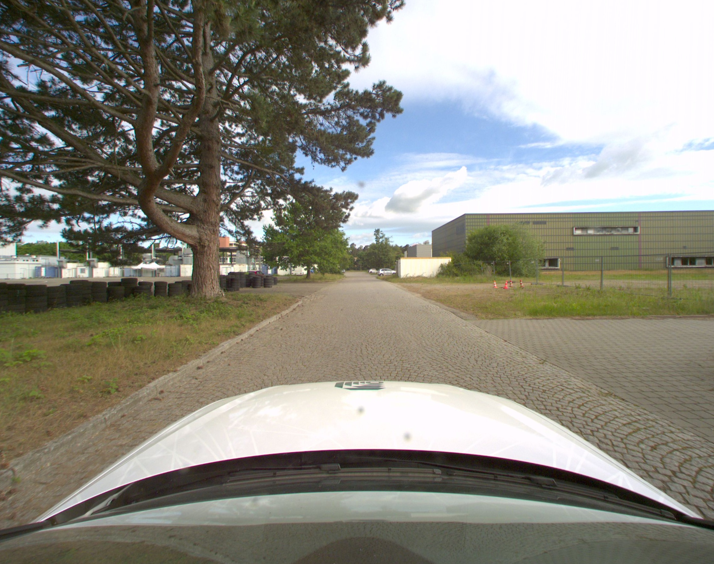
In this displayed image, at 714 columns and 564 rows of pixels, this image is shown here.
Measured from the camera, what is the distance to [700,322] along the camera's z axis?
7.66m

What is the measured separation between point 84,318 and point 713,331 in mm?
14747

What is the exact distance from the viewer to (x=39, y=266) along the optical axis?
73.2 meters

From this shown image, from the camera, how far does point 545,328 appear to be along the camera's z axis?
742 centimetres

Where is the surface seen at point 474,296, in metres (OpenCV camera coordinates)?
(5.99, 0.74, 15.31)

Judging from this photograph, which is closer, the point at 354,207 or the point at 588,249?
the point at 354,207

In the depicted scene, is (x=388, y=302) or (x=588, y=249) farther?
(x=588, y=249)

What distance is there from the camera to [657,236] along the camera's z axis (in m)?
49.4

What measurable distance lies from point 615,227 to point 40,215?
2643 inches

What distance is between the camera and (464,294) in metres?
17.0

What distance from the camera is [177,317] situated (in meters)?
8.21

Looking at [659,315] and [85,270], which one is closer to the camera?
[659,315]

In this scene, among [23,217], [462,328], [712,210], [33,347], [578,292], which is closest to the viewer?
[33,347]

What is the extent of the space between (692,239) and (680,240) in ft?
6.55

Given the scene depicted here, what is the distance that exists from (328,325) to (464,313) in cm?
471

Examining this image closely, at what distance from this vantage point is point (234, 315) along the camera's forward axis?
873 centimetres

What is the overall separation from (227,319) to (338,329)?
3050mm

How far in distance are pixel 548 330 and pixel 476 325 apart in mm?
1613

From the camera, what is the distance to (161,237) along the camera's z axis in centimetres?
1302

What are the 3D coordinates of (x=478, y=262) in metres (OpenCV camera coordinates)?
(13.65, -2.18, 33.45)

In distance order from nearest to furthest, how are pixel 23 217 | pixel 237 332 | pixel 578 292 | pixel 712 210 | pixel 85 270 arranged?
pixel 237 332 < pixel 23 217 < pixel 578 292 < pixel 712 210 < pixel 85 270

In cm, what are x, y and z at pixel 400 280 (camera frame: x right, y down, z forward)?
(482, -16, 3331)

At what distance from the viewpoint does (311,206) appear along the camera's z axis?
651 inches
